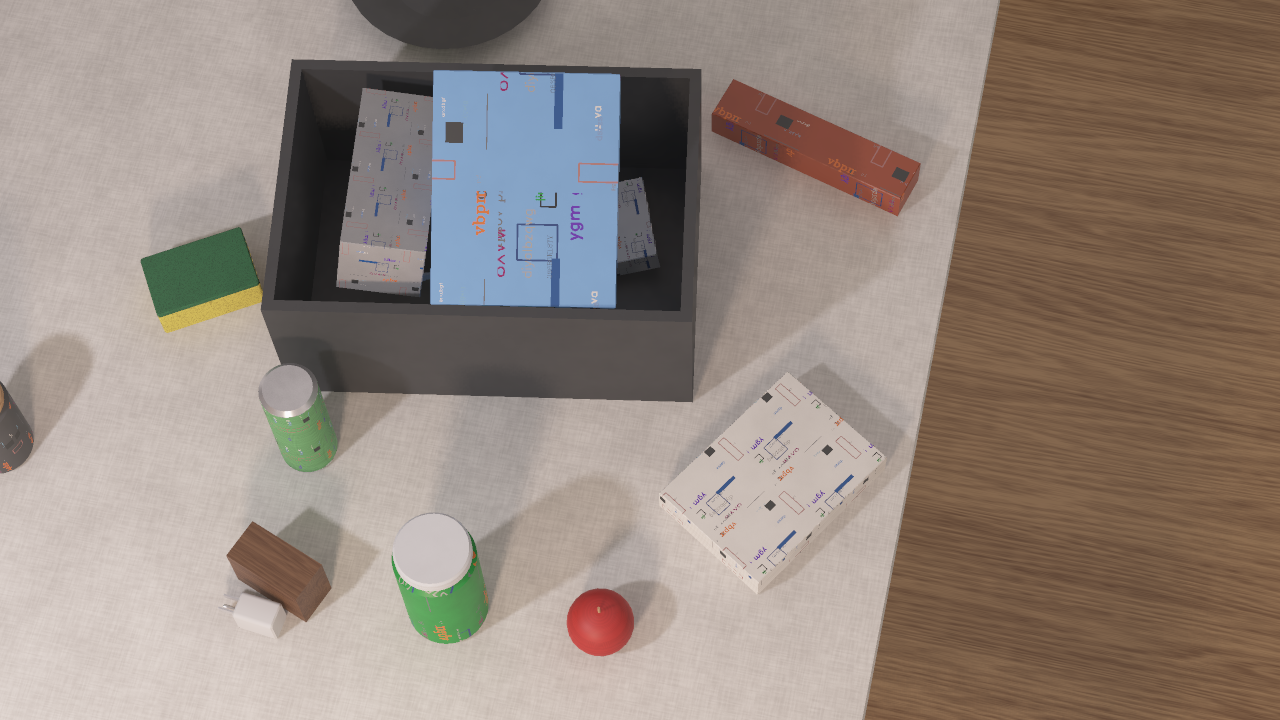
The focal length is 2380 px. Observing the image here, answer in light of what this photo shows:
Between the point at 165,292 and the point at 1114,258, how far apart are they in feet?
4.151

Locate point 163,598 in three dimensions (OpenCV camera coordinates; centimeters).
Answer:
(-43.3, 21.7, 216.5)

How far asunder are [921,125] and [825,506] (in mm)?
433

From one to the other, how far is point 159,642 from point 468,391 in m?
0.364

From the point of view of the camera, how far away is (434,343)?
7.036 ft

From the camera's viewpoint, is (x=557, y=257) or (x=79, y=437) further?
(x=79, y=437)

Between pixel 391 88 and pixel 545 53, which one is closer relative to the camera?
pixel 391 88

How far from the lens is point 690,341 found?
2118 millimetres

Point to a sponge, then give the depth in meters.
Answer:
(202, 280), 2.258 meters

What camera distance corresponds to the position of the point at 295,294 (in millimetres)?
2206

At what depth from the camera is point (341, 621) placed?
7.060 ft

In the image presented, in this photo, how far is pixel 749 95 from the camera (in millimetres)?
2338

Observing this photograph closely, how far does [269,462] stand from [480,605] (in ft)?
0.867

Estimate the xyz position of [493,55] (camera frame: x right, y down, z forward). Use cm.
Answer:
(-14.8, -30.7, 240.6)

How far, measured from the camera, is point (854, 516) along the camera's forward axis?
2184 mm

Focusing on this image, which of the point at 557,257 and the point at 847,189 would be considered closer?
the point at 557,257

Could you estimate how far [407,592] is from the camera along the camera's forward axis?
203.5 centimetres

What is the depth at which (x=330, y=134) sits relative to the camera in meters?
2.310

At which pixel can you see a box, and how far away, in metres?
(772, 482), 2.165 metres
